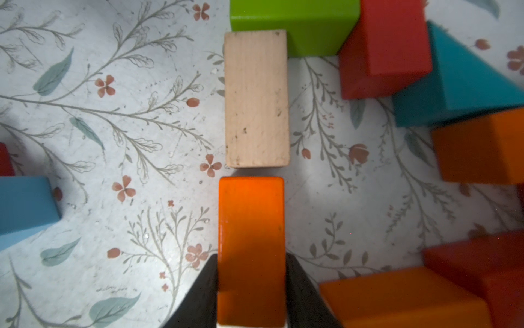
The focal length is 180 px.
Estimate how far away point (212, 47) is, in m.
0.12
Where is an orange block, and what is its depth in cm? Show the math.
Position in the image: (252, 236)
Endpoints: (218, 251), (285, 252)
Size in the image = √((285 − 218)² + (252 − 251)²) = 67 px
Real size ≈ 3.0 cm
Distance from the camera = focal length × real size ÷ size in the image = 180 × 3.0 ÷ 67 = 8.1 cm
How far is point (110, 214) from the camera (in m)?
0.11
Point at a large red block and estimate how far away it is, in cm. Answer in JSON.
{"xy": [384, 55], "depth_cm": 8.4}
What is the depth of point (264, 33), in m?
0.09
